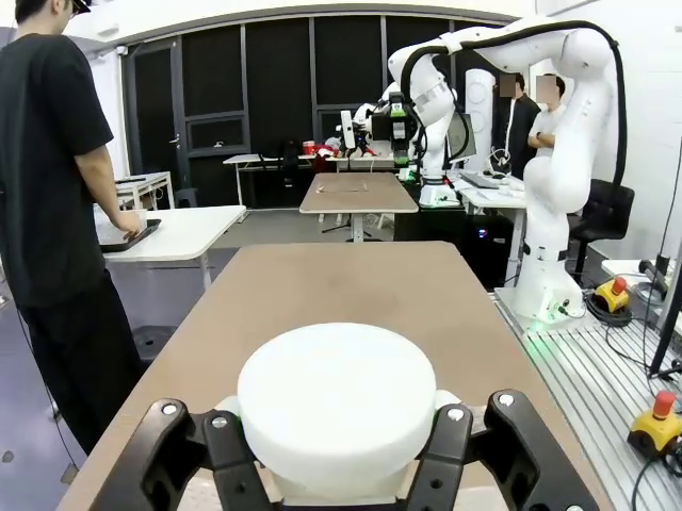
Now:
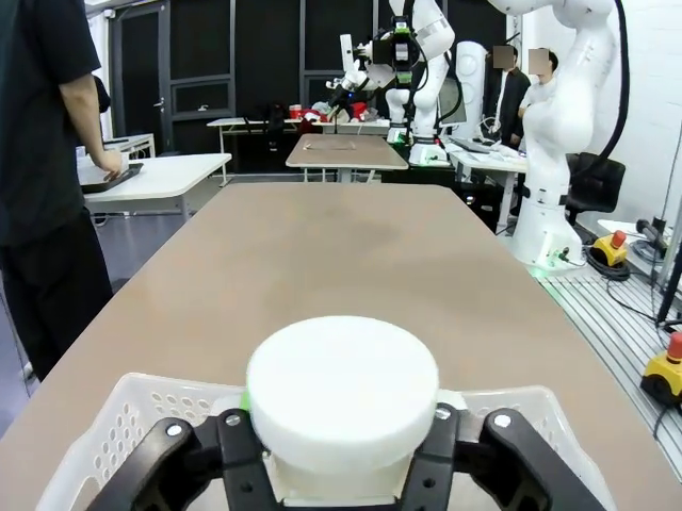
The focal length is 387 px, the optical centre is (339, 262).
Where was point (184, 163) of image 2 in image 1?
[201, 217]
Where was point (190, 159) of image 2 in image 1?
[207, 212]
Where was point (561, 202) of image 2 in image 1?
[560, 258]
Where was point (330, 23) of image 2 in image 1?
[340, 52]
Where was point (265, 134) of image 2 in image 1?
[280, 170]
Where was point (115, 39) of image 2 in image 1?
[129, 76]
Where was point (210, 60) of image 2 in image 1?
[223, 96]
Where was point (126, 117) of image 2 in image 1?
[142, 155]
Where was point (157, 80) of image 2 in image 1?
[171, 117]
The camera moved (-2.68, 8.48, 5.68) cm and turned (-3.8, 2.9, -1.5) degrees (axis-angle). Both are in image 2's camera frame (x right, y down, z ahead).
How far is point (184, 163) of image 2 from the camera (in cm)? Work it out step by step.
Match in image 1: (201, 217)
Lens distortion: too large to triangulate
Depth: about 129.0 cm
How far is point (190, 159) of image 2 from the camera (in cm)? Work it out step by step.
Match in image 1: (207, 212)
Lens distortion: too large to triangulate
Depth: about 134.2 cm
